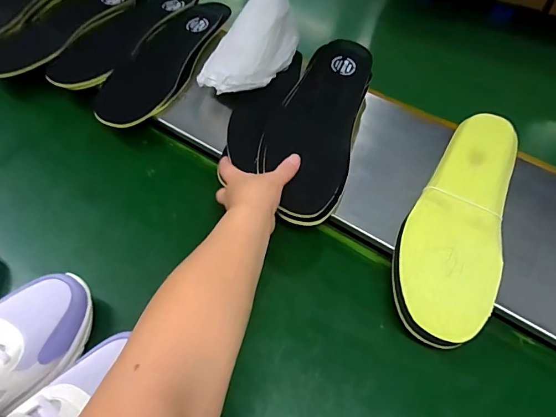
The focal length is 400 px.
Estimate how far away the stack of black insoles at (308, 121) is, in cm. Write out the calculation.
Edges: (338, 39), (293, 224)
Physical size ≈ 24.9 cm
Size in pixels = √((338 − 293)² + (224 − 39)²) = 190 px
Distance from the camera = focal length × physical size / size in pixels = 400 × 24.9 / 190 = 52.4 cm
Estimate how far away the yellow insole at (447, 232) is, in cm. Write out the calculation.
Edges: (475, 114), (436, 348)
Physical size ≈ 27.4 cm
Size in pixels = √((475 − 436)² + (348 − 114)²) = 237 px
Distance from the camera = focal length × physical size / size in pixels = 400 × 27.4 / 237 = 46.2 cm
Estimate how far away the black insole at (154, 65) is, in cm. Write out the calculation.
Edges: (102, 123), (229, 7)
Physical size ≈ 27.6 cm
Size in pixels = √((229 − 102)² + (123 − 7)²) = 172 px
Distance from the camera = focal length × physical size / size in pixels = 400 × 27.6 / 172 = 64.2 cm
